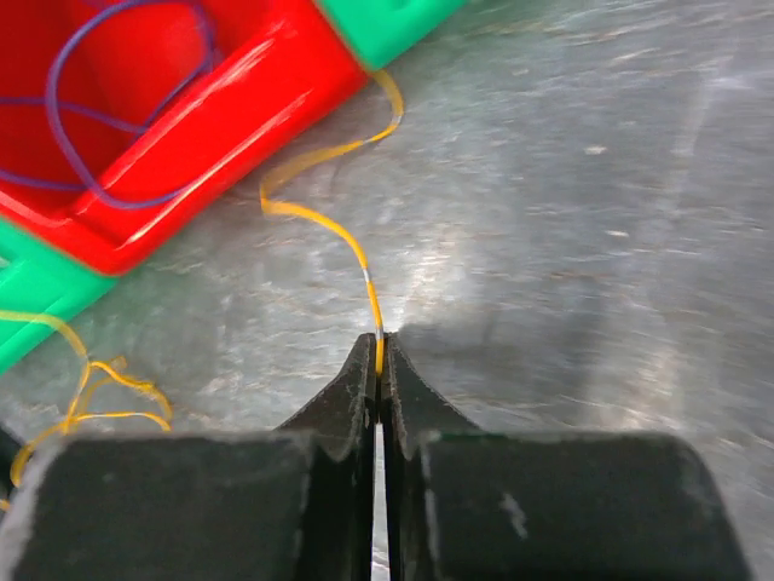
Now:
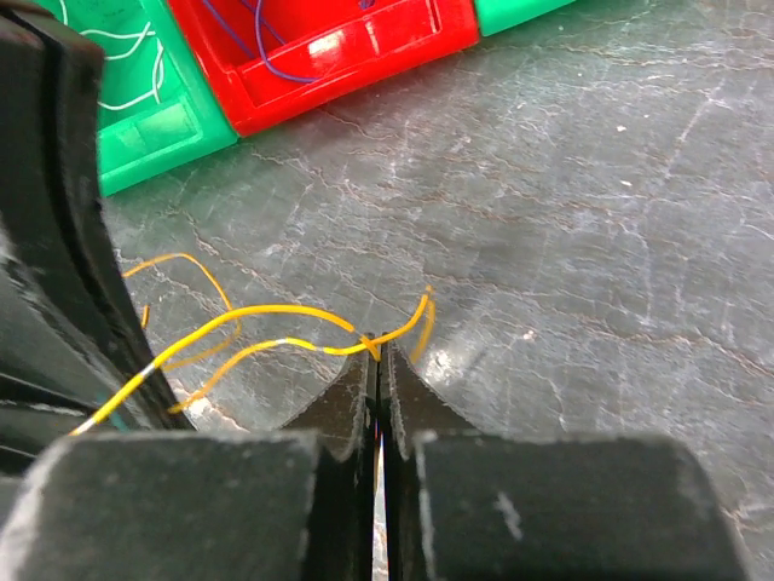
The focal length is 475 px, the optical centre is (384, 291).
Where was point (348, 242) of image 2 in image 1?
[296, 367]
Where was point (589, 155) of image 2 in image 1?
[561, 198]
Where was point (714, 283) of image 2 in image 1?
[759, 360]
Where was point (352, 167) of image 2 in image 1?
[269, 265]
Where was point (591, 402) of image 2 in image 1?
hidden
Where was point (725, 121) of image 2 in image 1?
[741, 112]
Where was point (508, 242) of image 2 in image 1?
[484, 340]
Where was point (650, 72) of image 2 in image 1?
[620, 49]
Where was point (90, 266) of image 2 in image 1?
moved
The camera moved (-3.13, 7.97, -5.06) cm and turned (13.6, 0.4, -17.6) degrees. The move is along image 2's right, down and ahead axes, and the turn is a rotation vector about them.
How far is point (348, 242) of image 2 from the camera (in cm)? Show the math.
In image 1: (296, 367)
Lens distortion: small
Corrected for the turn = (296, 367) rotated by (-13.6, -0.4, 17.6) degrees = (249, 454)
Disparity in y = 454 − 242 = 212 px
Pixels from centre = 454 − 291 = 163 px
Depth = (focal length × move down − pixels from centre × move ahead) ÷ disparity = (475 × 7.97 − 163 × (-5.06)) ÷ 212 = (3785.75 − (-824.78)) ÷ 212 = 4610.53 ÷ 212 = 21.7 cm
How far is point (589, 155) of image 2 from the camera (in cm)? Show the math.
In image 1: (561, 198)
Lens distortion: small
Corrected for the turn = (561, 198) rotated by (-13.6, -0.4, 17.6) degrees = (559, 367)
Disparity in y = 367 − 155 = 212 px
Pixels from centre = 367 − 291 = 76 px
Depth = (focal length × move down − pixels from centre × move ahead) ÷ disparity = (475 × 7.97 − 76 × (-5.06)) ÷ 212 = (3785.75 − (-384.56)) ÷ 212 = 4170.31 ÷ 212 = 19.7 cm
